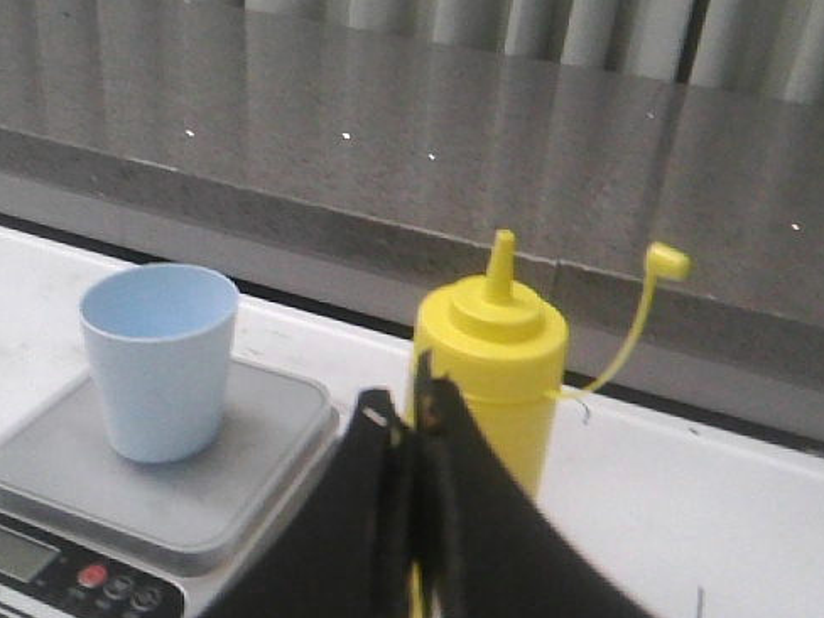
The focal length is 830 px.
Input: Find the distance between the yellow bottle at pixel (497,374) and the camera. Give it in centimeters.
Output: Roughly 31.2 cm from the viewpoint.
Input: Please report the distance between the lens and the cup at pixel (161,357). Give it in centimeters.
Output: About 38.2 cm from the camera.
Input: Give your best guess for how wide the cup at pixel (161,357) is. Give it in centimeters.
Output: Maybe 6.4 cm.
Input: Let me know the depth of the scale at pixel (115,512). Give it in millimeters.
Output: It's 395 mm away.
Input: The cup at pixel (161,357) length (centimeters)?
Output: My estimate is 10.1 cm.
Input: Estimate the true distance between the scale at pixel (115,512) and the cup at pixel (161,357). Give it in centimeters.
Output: ~8.0 cm
